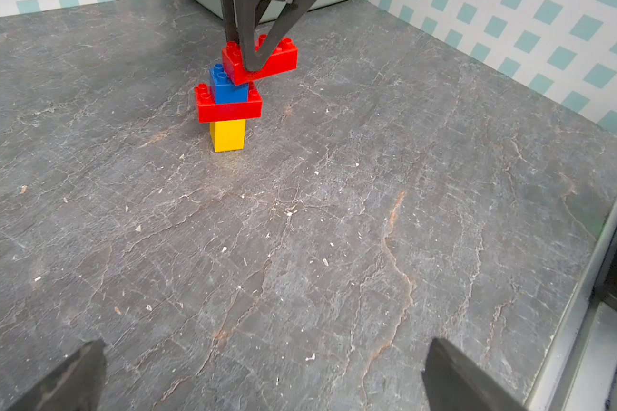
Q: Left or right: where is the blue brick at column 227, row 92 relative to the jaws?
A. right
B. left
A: B.
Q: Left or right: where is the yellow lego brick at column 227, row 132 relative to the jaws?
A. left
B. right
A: A.
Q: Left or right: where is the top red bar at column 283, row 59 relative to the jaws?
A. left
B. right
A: B.
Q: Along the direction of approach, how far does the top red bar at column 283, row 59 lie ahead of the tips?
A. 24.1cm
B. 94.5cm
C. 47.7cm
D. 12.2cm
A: A.
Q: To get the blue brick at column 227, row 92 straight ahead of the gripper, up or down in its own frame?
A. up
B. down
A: A.
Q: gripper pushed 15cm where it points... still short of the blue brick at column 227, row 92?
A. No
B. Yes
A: B.
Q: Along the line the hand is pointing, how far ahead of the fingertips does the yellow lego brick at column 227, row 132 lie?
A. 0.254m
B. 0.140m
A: A.
